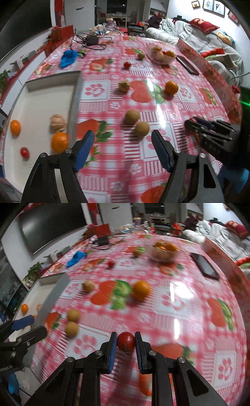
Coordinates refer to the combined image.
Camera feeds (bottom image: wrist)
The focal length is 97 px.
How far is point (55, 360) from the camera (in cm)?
12.4
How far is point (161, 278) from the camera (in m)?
0.20
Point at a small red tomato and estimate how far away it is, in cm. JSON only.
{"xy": [126, 341], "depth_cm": 10.6}
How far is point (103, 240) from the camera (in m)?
0.40
